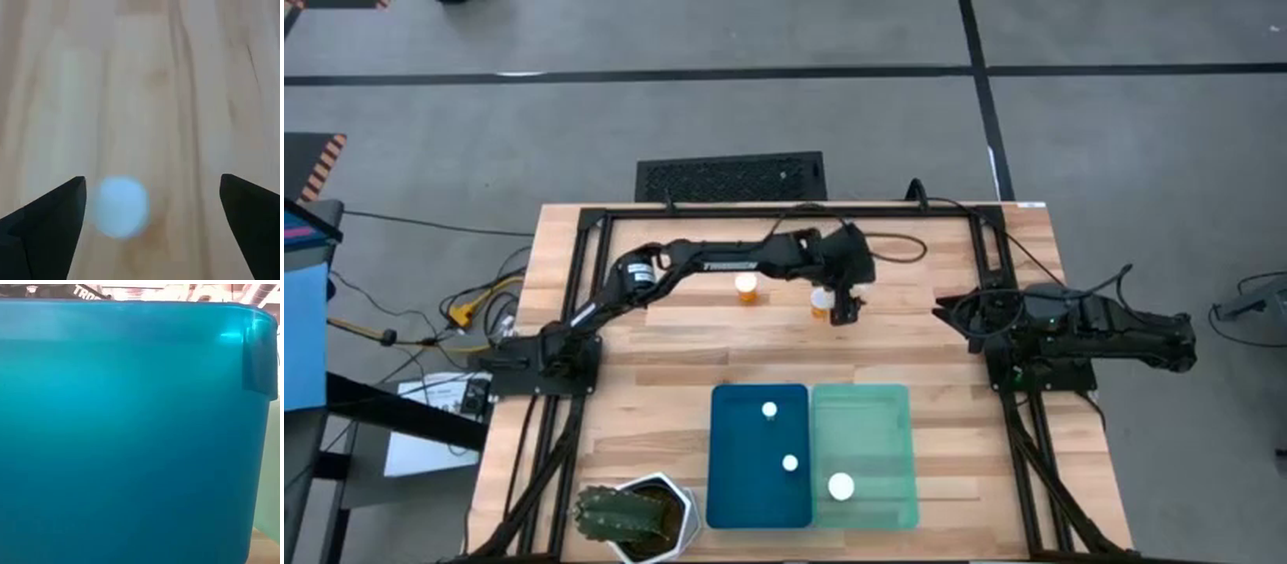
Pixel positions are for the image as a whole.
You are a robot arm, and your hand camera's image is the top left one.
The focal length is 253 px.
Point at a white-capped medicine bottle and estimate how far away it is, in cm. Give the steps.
Pixel: (120, 206)
Edge pixels: (116, 177), (121, 239)
Span in the image = √((121 - 116)² + (239 - 177)²) = 62 px
Physical span ≈ 2.7 cm
Depth = focal length × physical span / span in the image = 253 × 2.7 / 62 = 11.0 cm
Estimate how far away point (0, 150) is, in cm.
19.6
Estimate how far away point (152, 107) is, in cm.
19.3
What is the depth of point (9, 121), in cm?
20.4
